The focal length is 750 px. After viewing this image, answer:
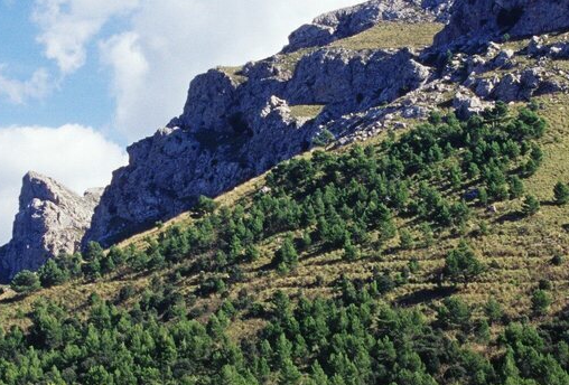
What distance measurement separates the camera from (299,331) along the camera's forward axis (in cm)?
6995

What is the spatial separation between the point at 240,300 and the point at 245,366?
12345 mm

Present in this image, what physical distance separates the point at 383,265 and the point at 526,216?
16.2 metres

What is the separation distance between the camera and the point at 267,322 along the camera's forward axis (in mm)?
74260

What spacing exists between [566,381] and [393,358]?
639 inches

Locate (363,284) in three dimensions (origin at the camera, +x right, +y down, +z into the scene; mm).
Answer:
(8136, 9488, 75829)

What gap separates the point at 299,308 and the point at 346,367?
12529mm

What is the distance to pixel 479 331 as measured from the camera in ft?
210

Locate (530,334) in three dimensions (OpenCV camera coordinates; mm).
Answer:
(20174, 11659, 60177)

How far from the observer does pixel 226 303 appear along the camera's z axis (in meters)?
77.5

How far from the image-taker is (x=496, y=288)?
2732 inches

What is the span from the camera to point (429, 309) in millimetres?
69725

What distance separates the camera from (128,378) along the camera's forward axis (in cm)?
6713

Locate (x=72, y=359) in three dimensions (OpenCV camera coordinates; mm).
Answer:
(-20948, 16750, 75675)

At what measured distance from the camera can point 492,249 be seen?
75330mm

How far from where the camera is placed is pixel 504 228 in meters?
77.9

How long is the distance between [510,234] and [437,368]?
70.6 ft

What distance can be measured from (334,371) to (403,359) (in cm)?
606
